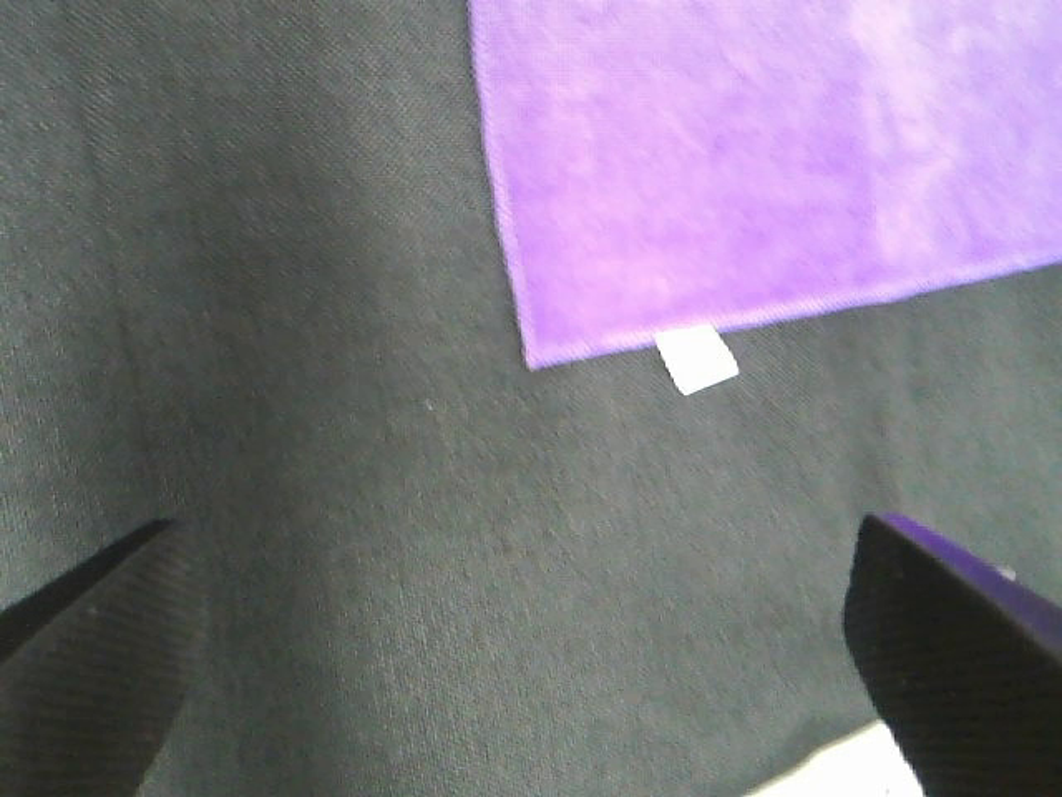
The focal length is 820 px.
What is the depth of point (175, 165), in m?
0.209
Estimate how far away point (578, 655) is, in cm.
25.6
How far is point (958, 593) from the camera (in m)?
0.096
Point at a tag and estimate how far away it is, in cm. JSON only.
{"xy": [699, 361], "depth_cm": 27.9}
